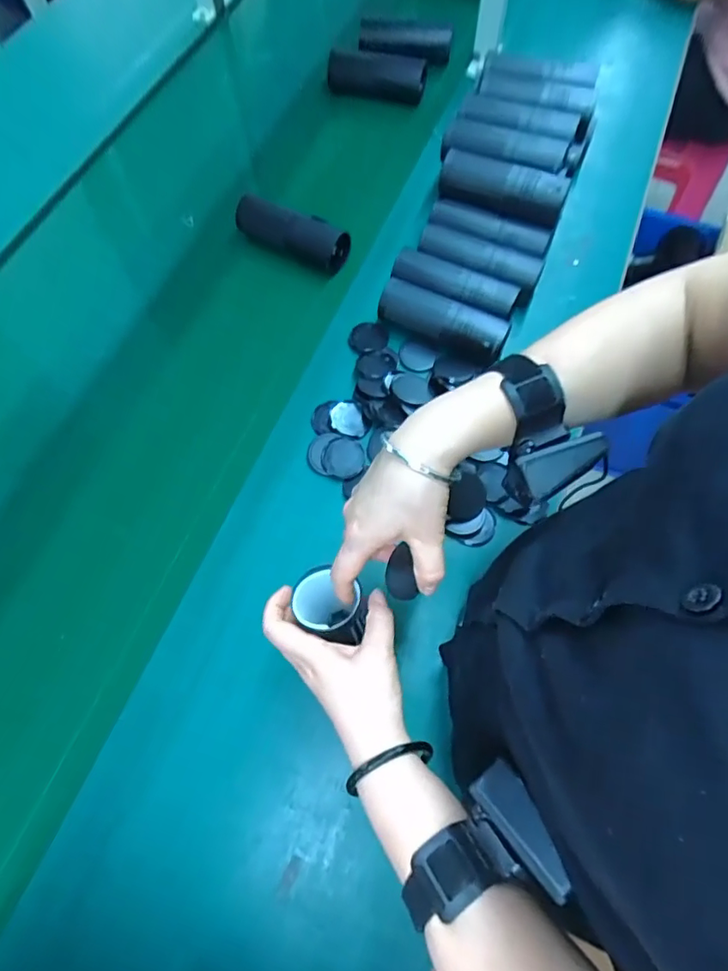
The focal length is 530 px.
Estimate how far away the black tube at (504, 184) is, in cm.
69.0
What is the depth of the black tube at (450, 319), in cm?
66.3
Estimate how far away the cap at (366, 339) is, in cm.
68.3
